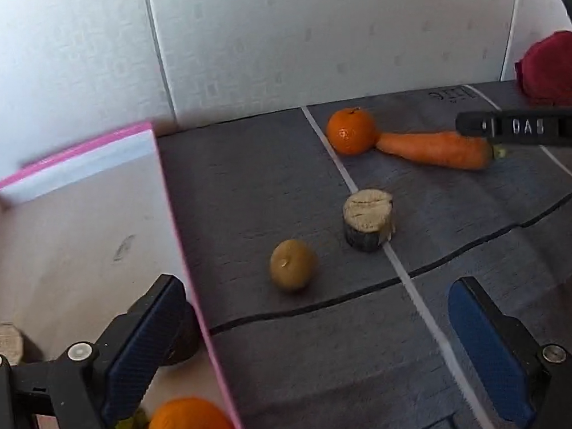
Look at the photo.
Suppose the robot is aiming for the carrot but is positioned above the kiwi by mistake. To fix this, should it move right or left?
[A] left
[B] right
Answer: B
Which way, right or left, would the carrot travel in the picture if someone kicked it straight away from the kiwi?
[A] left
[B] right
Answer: B
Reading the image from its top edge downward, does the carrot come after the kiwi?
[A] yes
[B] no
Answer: B
